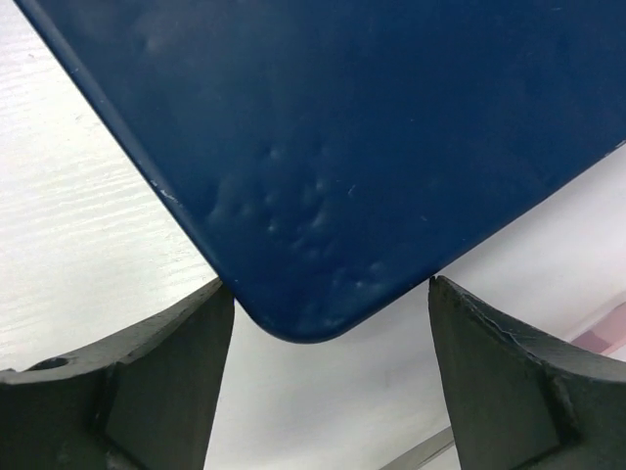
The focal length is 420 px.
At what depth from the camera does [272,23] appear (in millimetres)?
121

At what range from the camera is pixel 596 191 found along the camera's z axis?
196mm

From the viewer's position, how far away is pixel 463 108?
12.5 centimetres

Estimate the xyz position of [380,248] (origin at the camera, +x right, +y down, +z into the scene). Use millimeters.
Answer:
(21, 4, 128)

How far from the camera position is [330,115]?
0.12 metres

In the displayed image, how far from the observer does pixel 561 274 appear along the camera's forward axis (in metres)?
0.20

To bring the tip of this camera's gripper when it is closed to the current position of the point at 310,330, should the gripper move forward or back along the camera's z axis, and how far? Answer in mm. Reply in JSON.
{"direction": "back", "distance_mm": 18}

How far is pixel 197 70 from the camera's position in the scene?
0.12m

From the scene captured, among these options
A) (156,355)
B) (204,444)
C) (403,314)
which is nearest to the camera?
(156,355)

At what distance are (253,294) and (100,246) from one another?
9.4 cm

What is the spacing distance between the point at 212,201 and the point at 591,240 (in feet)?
0.59

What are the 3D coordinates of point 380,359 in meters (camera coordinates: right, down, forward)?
(0.032, 0.058, 0.196)

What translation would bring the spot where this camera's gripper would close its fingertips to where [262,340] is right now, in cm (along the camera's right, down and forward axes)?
(-2.9, 3.0, 4.3)

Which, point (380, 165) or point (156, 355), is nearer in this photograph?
point (156, 355)

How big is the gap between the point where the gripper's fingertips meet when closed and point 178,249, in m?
0.08

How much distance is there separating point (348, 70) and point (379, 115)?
16 millimetres

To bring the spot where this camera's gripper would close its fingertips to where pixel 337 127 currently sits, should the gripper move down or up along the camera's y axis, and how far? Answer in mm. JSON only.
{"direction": "up", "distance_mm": 49}

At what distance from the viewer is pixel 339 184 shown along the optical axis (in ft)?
0.41

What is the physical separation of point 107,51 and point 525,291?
0.19 m

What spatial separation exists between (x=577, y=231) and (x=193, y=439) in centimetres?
18.9

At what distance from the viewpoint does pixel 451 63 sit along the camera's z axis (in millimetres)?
123

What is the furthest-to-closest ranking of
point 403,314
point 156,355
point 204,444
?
point 403,314 → point 204,444 → point 156,355

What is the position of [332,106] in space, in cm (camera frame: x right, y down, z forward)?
(0.6, -3.7, 12.3)

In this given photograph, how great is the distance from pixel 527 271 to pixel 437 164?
10.4 cm

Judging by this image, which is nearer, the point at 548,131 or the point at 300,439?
the point at 548,131

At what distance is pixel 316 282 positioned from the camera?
5.07 inches

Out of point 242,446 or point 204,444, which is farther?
point 242,446
